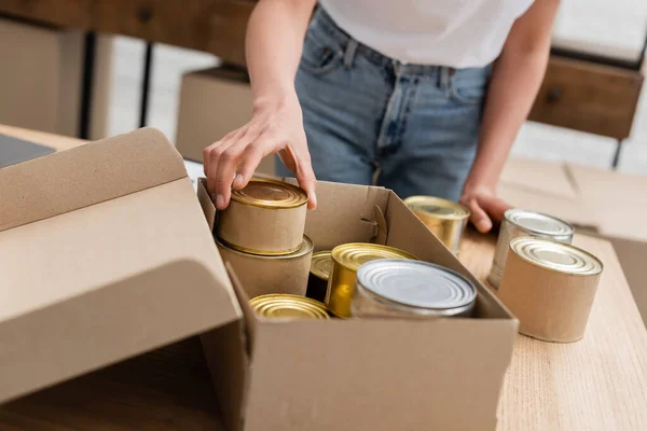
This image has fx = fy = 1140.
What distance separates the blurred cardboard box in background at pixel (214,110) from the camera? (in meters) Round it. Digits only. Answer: 2.8
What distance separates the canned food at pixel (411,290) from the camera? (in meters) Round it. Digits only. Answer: 1.1
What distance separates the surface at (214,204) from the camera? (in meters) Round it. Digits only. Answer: 1.2
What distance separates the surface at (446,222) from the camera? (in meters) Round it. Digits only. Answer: 1.4
